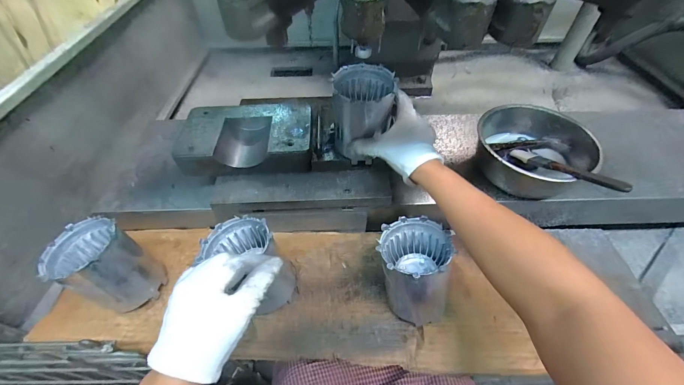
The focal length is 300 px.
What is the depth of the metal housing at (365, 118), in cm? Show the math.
Opposite edges: (365, 63), (366, 162)
Real size across the line of sight ≈ 15.5 cm
Size in pixels = √((366 - 365)² + (162 - 63)²) = 99 px
Distance = focal length × real size / size in pixels = 300 × 15.5 / 99 = 47.0 cm
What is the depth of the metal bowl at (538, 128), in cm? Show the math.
Opposite edges: (476, 151), (602, 151)
Real size across the line of sight ≈ 22.5 cm
Size in pixels = 602 - 476 = 126 px
Distance = focal length × real size / size in pixels = 300 × 22.5 / 126 = 53.6 cm
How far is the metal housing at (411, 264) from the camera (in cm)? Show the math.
Opposite edges: (416, 217), (416, 326)
Real size across the line of sight ≈ 15.5 cm
Size in pixels = 326 - 217 = 109 px
Distance = focal length × real size / size in pixels = 300 × 15.5 / 109 = 42.7 cm
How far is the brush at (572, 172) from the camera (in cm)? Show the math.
Opposite edges: (509, 152), (632, 188)
Real size across the line of sight ≈ 19.8 cm
Size in pixels = √((632 - 509)² + (188 - 152)²) = 128 px
Distance = focal length × real size / size in pixels = 300 × 19.8 / 128 = 46.4 cm
